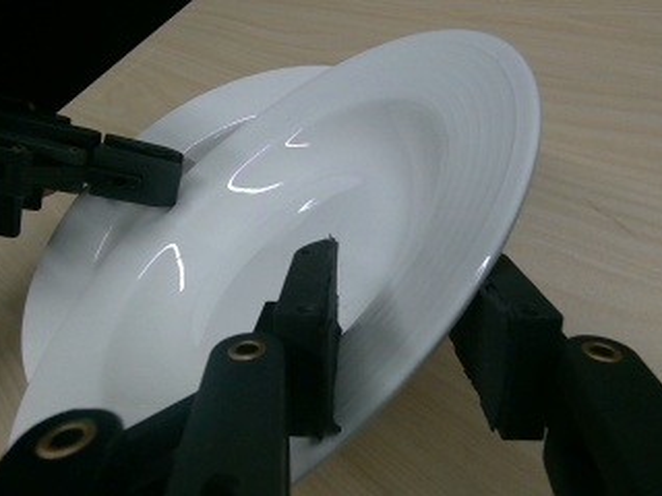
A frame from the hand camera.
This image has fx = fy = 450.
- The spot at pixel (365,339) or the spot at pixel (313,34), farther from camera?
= spot at pixel (313,34)
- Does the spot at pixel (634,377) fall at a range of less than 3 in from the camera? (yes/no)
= Yes.
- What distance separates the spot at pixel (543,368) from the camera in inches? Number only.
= 2.8
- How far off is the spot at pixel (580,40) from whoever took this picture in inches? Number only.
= 10.1
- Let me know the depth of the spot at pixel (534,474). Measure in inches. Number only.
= 5.9
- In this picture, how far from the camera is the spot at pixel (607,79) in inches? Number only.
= 9.2
